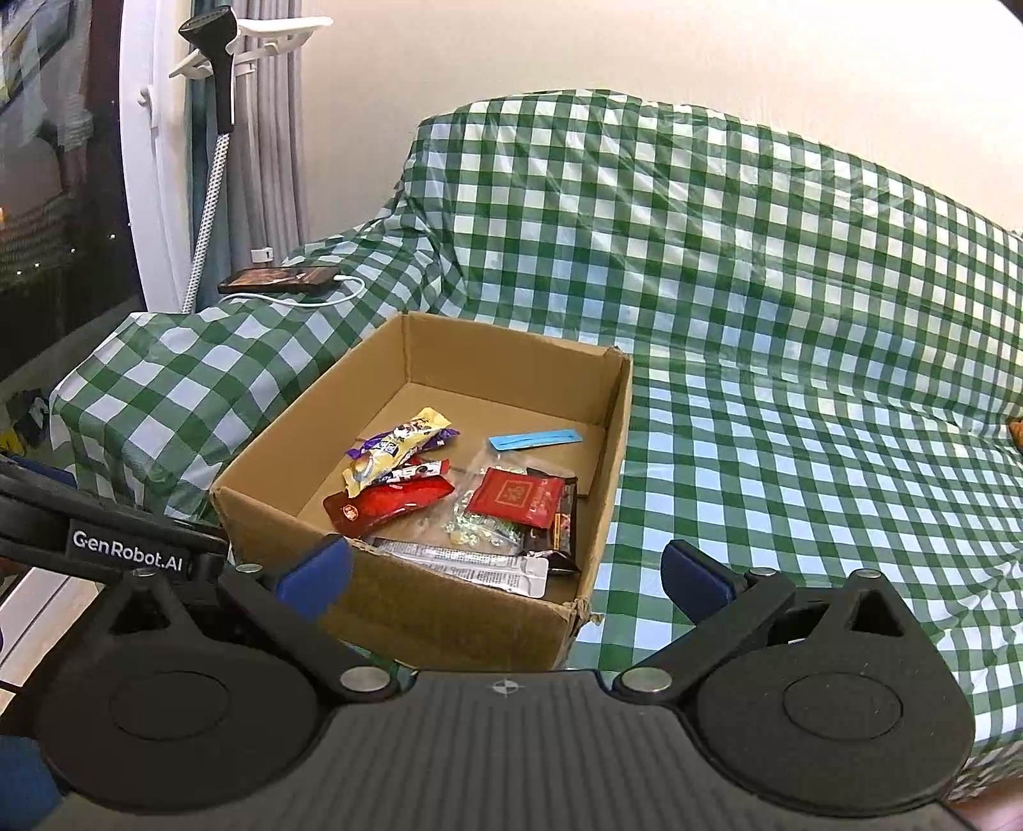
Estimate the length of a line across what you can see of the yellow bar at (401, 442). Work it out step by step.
True size ≈ 11.6 cm
Endpoints: (346, 487), (438, 413)
Size in the image = √((438 − 346)² + (487 − 413)²) = 118 px
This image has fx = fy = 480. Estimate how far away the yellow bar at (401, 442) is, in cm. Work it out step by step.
Distance from the camera = focal length × true size / size in the image = 480 × 11.6 / 118 = 47.2 cm
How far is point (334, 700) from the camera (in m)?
0.054
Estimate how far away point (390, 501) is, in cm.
41.2
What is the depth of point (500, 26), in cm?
70.0
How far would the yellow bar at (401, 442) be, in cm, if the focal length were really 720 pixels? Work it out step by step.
Distance from the camera = focal length × true size / size in the image = 720 × 11.6 / 118 = 70.8 cm
